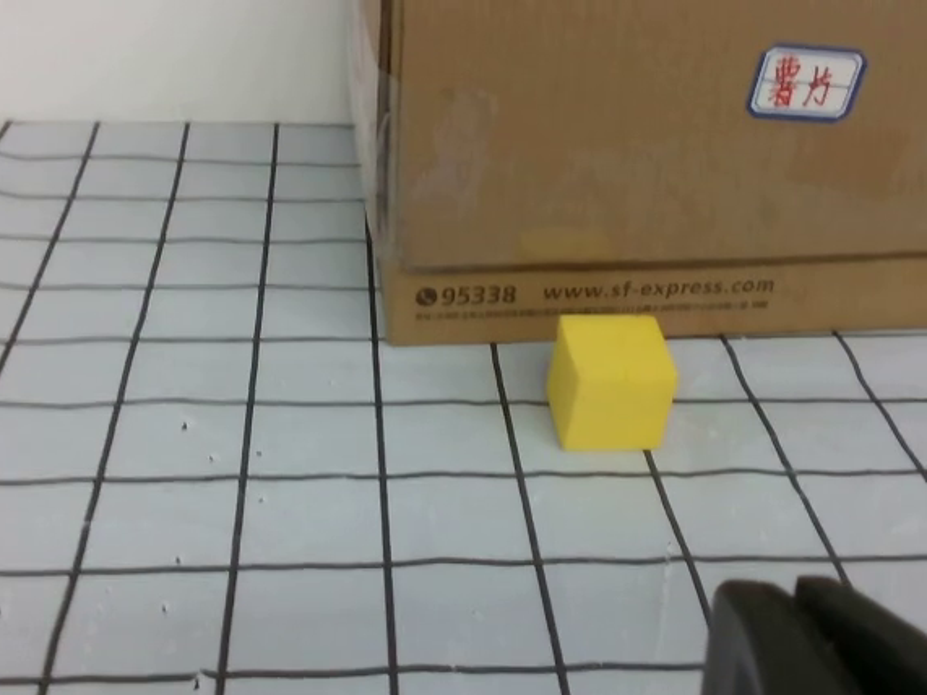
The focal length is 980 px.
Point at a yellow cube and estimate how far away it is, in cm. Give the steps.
Position in the image: (614, 382)
Edge pixels: (612, 315), (612, 450)
Size in pixels = 450 - 315 = 135 px
Physical size ≈ 5.1 cm
Distance = focal length × physical size / size in pixels = 980 × 5.1 / 135 = 37.0 cm
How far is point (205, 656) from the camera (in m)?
0.30
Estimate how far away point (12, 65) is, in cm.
55.8
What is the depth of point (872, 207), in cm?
39.1
